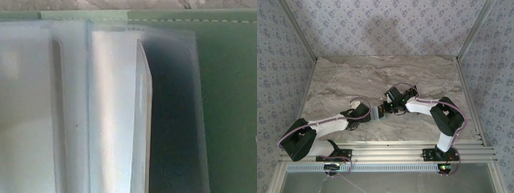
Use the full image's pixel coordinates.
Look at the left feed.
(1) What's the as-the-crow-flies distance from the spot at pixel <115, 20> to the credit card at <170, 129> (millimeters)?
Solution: approximately 43 millimeters
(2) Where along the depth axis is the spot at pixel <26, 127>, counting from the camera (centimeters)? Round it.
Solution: approximately 17 centimeters
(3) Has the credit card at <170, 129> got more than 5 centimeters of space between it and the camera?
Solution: yes
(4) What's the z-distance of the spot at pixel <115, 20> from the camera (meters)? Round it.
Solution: approximately 0.13 meters
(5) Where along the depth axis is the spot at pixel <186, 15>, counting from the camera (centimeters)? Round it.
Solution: approximately 12 centimeters
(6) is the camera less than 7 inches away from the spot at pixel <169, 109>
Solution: yes
